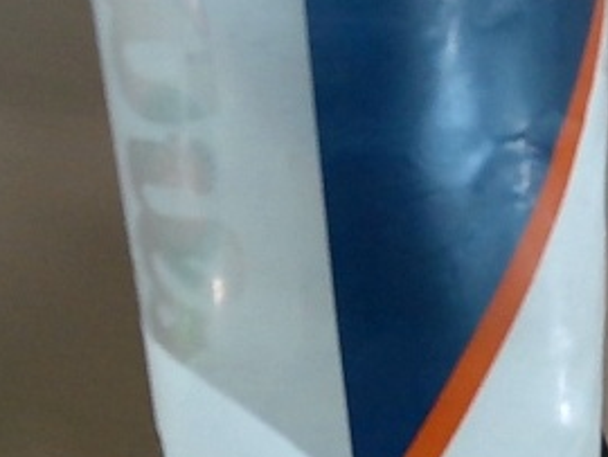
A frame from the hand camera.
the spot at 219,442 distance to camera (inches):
4.7
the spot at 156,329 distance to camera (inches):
4.8
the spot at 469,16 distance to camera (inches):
3.8
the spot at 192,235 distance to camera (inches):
4.4
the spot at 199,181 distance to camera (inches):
4.3
